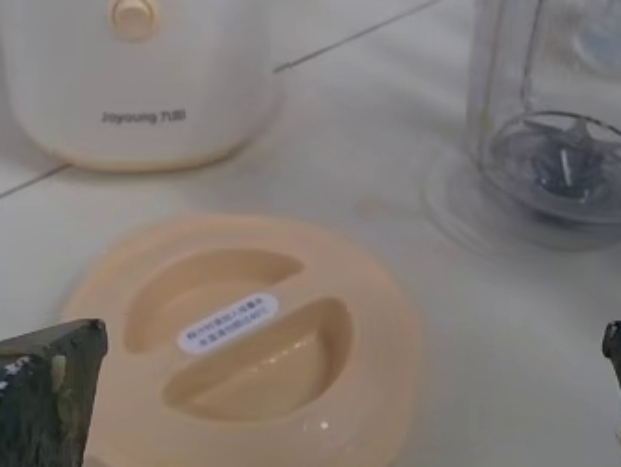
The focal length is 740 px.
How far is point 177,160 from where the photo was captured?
359 millimetres

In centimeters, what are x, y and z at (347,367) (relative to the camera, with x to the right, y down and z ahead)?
(1.2, 4.6, 24.6)

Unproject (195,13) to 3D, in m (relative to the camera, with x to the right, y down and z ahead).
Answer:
(-0.051, -0.097, 0.331)

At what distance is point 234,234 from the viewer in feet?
0.966

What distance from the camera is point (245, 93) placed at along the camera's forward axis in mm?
370

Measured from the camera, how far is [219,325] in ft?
0.857

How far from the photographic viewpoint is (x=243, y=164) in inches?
15.02

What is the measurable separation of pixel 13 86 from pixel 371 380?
228 mm

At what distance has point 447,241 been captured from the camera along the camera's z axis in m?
0.340

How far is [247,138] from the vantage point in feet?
1.257

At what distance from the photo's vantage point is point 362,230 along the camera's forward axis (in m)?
0.346

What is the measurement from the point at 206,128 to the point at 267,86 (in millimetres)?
49

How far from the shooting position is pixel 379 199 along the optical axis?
0.365 metres

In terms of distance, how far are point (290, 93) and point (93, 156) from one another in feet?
0.433

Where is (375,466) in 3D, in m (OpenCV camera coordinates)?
(0.020, 0.072, 0.223)

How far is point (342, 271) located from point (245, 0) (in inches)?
5.88
